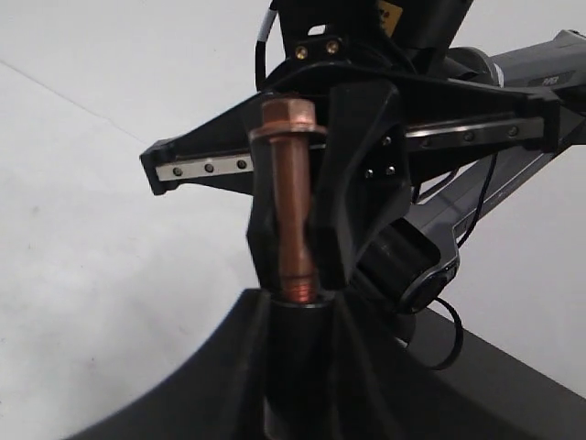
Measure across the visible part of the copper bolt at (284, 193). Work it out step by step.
Physical size ~ 4.5 cm
Edge pixels: (280, 279), (289, 98)
Size in pixels = sqrt((289 - 280)**2 + (279 - 98)**2) = 181 px
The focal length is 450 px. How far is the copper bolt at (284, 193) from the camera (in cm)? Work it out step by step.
Depth = focal length * physical size / size in pixels = 450 * 4.5 / 181 = 11.2 cm
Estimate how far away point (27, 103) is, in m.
0.60
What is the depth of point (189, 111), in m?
0.67
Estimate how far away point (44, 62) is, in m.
0.66
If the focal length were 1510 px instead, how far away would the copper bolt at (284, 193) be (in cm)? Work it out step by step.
Depth = focal length * physical size / size in pixels = 1510 * 4.5 / 181 = 37.5 cm
